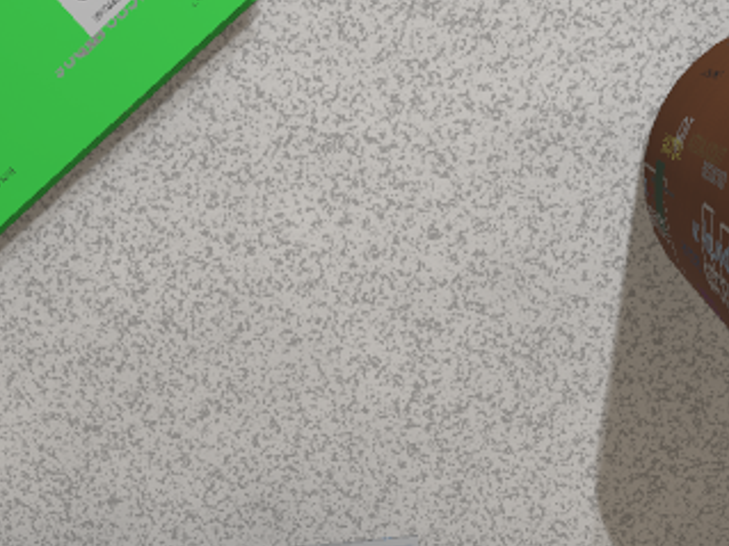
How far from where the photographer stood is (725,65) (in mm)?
186

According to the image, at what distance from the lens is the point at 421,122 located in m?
0.22

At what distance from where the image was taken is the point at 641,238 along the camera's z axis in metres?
0.23

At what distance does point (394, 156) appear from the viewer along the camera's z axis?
0.23 m

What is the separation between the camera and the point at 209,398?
24.5cm

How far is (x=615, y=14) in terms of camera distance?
0.704 ft

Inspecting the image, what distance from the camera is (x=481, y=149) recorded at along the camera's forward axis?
0.22 m

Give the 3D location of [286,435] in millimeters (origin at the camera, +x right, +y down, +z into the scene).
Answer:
(-18, 38, 245)

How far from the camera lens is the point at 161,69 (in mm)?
217

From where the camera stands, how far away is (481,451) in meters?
0.24
